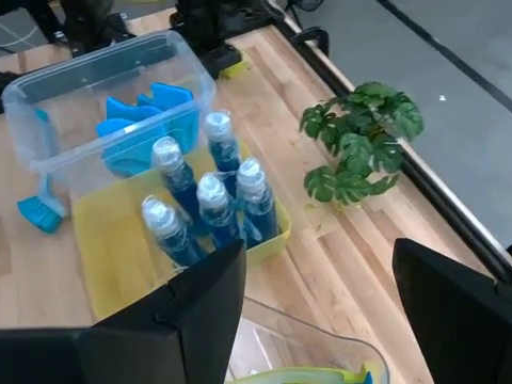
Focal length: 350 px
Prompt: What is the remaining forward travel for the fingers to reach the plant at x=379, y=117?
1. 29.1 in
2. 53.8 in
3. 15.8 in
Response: 3. 15.8 in

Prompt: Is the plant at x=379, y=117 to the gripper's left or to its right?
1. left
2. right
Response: 2. right

